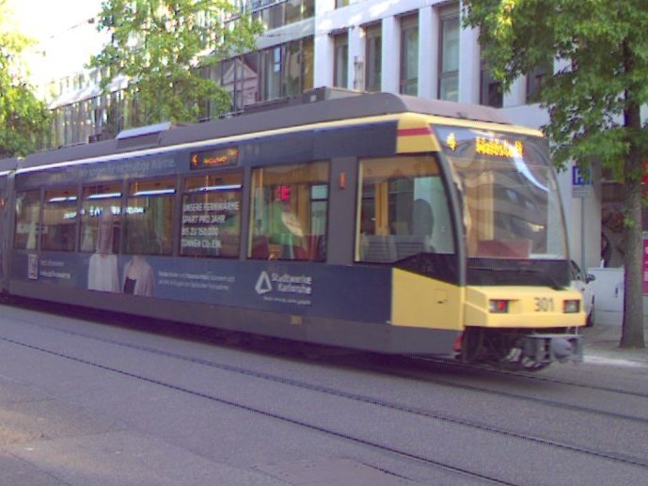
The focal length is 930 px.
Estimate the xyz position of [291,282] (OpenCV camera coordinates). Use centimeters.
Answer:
(-46, 49, 1224)

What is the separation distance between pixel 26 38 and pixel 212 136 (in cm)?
2856

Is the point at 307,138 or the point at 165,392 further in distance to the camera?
the point at 307,138

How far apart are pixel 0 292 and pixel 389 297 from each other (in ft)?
42.3

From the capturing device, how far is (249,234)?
42.0 feet

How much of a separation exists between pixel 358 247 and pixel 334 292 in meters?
0.62

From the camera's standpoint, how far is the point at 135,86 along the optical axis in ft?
86.4

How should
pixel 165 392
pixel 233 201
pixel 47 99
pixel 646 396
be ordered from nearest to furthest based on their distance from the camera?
pixel 165 392 → pixel 646 396 → pixel 233 201 → pixel 47 99

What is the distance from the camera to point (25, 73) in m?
39.7

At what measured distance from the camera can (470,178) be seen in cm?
1070

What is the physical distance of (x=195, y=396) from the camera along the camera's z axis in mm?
8908

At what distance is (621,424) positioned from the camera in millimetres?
8714

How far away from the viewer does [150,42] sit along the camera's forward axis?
25.3m

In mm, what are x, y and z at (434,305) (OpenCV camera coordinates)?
(1153, 659, 10786)

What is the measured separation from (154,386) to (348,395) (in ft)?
6.23

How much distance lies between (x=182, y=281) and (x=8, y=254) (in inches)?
288

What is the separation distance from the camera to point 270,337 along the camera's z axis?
13.2 m

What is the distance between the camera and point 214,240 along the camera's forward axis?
1356 cm

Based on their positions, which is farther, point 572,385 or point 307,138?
point 307,138

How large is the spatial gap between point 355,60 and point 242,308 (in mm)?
11506

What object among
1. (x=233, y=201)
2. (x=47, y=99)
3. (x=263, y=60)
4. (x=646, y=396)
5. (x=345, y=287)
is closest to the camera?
(x=646, y=396)

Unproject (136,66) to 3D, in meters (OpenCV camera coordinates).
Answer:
(-5.59, -5.13, 27.43)

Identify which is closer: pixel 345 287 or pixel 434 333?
pixel 434 333
